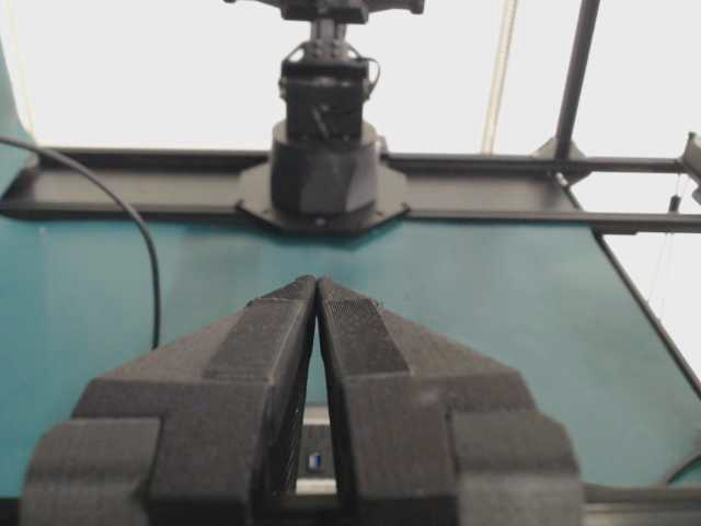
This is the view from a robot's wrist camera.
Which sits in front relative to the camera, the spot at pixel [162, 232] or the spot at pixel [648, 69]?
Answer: The spot at pixel [162, 232].
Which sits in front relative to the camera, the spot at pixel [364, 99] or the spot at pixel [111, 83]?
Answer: The spot at pixel [364, 99].
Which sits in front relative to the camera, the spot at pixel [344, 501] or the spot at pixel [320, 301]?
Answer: The spot at pixel [344, 501].
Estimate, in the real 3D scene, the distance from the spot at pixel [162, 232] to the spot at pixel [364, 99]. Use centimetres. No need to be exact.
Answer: 25 cm.
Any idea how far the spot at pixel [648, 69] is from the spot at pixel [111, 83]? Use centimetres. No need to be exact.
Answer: 86 cm.
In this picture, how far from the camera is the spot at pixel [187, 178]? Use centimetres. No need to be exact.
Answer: 86 cm.
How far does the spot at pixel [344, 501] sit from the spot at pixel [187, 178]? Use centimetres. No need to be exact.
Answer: 83 cm.
